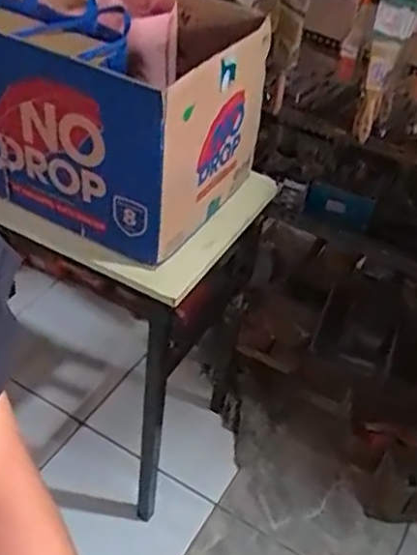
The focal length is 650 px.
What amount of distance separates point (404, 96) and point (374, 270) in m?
0.593

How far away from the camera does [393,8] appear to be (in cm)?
117.0

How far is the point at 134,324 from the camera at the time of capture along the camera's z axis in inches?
82.17

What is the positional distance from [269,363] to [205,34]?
956 mm

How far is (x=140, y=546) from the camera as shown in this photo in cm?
152.2

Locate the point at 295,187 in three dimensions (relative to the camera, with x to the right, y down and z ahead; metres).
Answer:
(0.220, -0.229, 1.634)

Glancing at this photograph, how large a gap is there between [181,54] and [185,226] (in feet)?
1.089

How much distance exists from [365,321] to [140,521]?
2.689ft

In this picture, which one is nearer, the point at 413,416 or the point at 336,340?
the point at 413,416

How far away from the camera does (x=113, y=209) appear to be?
39.77 inches

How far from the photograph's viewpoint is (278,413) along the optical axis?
68.18 inches

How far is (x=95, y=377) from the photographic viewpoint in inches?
72.38

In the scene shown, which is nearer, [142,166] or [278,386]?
[142,166]

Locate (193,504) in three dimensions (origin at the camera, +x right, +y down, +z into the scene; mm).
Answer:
(-35, 547, 1574)

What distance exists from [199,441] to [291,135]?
0.823m

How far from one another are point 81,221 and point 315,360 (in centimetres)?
93.2

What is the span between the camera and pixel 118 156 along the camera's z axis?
3.163 feet

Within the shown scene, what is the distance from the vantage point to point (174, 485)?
1612mm

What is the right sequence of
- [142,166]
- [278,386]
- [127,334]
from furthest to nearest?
[127,334]
[278,386]
[142,166]

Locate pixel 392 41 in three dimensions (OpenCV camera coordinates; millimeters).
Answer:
(336, -433, 1177)

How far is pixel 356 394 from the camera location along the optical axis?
1.703 meters

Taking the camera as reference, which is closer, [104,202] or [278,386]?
[104,202]

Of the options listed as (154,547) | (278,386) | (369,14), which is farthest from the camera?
(278,386)
